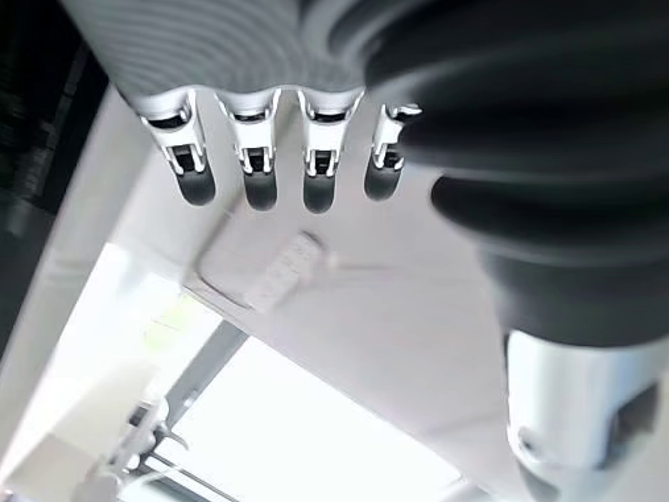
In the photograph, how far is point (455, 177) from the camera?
0.237ft

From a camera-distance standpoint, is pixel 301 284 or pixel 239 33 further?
pixel 301 284

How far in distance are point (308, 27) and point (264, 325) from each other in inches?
34.84

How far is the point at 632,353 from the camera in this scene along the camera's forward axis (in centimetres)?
7.7

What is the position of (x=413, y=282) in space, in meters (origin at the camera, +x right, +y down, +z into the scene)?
(0.153, 0.061, 0.801)

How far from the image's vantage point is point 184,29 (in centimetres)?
7.6

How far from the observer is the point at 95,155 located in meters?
0.266

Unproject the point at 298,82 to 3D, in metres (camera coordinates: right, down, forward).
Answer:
(-0.008, -0.036, 0.093)

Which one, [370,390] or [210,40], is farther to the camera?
[370,390]

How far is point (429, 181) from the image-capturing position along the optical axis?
0.735 meters

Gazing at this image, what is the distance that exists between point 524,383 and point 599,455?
35mm

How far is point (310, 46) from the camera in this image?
76mm

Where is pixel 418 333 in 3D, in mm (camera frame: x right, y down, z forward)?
(171, 168, 827)

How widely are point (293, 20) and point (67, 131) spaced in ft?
0.869

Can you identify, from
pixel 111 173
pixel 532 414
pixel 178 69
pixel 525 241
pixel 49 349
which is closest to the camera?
pixel 525 241

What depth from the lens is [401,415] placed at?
0.896 metres

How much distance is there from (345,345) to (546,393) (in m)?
0.802

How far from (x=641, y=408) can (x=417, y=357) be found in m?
0.773

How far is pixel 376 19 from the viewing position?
0.195 feet

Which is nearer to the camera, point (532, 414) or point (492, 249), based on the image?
point (492, 249)

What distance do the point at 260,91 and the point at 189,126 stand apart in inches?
1.51

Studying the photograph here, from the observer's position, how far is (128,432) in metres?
0.719

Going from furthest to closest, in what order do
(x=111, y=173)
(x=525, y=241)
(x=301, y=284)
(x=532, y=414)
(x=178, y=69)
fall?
(x=301, y=284) → (x=111, y=173) → (x=532, y=414) → (x=178, y=69) → (x=525, y=241)
